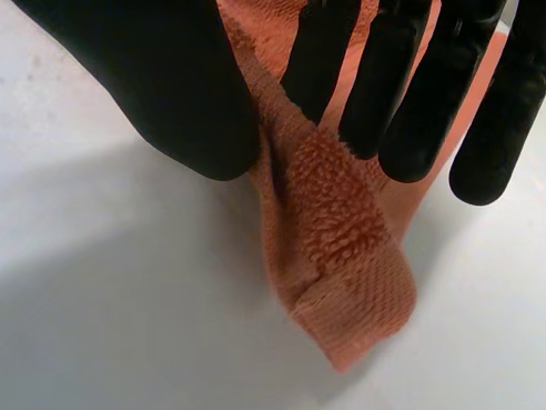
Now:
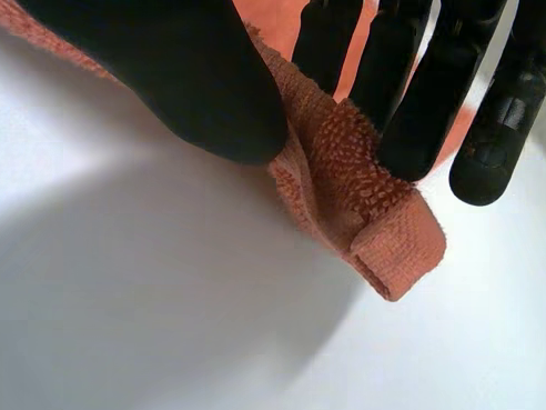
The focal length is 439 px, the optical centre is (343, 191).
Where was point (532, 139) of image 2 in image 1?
out of view
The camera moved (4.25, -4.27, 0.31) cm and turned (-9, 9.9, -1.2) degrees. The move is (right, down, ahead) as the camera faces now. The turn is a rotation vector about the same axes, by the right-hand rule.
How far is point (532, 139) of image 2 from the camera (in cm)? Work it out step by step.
Same point in image 1: out of view, so can't triangulate
Estimated depth: about 55.6 cm
